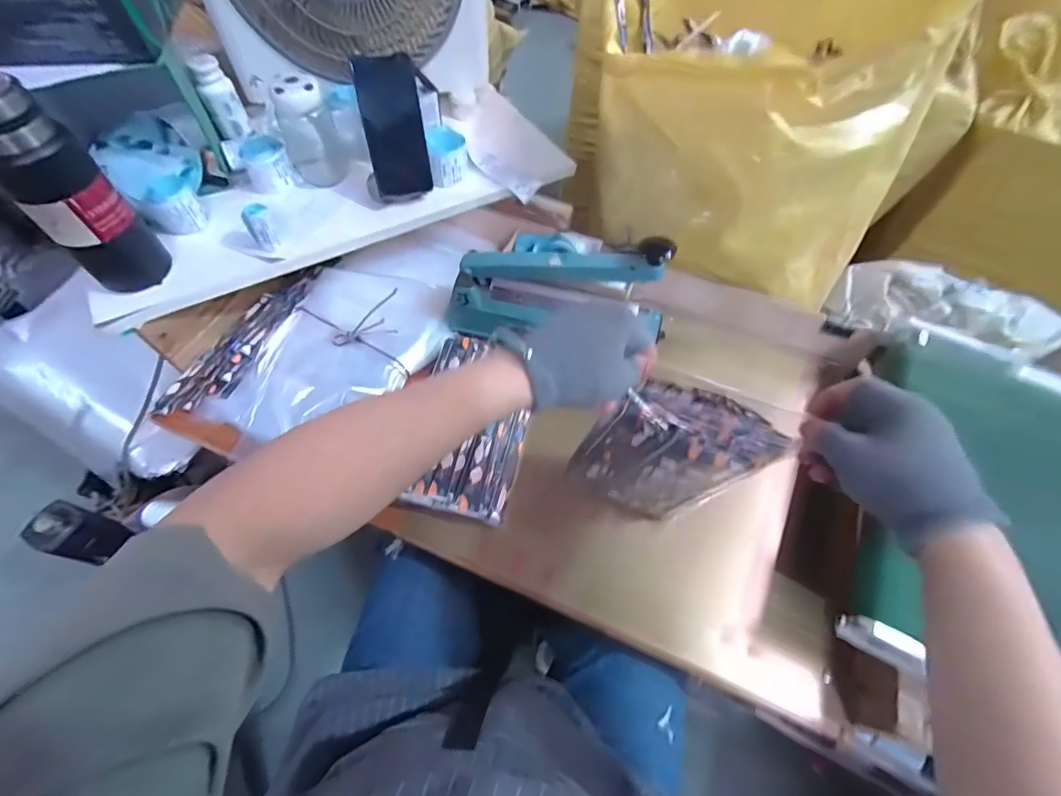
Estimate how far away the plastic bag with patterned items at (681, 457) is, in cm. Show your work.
Edges: (568, 467), (795, 443)
True size across the line of sight ≈ 23.5 cm
Size in pixels = √((795 - 568)² + (467 - 443)²) = 228 px
Focal length ≈ 450 px
Depth = focal length · true size / size in pixels = 450 · 23.5 / 228 = 46.4 cm
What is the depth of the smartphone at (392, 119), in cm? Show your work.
Edges: (381, 57), (404, 201)
True size across the line of sight ≈ 19.9 cm
Size in pixels = √((404 - 381)² + (201 - 57)²) = 146 px
Depth = focal length · true size / size in pixels = 450 · 19.9 / 146 = 61.3 cm
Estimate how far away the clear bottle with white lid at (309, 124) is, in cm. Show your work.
Edges: (284, 75), (331, 186)
True size across the line of sight ≈ 17.0 cm
Size in pixels = √((331 - 284)² + (186 - 75)²) = 121 px
Depth = focal length · true size / size in pixels = 450 · 17.0 / 121 = 63.2 cm
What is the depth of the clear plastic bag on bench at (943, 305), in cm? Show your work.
Edges: (834, 287), (1060, 325)
True size across the line of sight ≈ 45.4 cm
Size in pixels = √((1060 - 834)² + (325 - 287)²) = 229 px
Depth = focal length · true size / size in pixels = 450 · 45.4 / 229 = 89.2 cm
